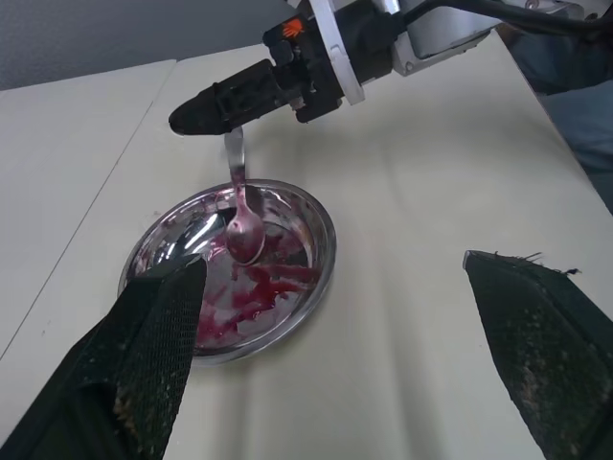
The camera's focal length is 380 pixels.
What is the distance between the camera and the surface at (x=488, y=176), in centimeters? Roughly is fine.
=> 27 cm
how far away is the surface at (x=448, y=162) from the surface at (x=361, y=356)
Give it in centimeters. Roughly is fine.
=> 17 cm
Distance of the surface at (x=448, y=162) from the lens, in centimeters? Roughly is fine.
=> 29 cm
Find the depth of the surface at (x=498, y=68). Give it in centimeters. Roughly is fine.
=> 36 cm
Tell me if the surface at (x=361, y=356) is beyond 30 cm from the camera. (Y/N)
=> N
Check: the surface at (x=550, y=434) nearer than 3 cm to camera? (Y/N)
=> N
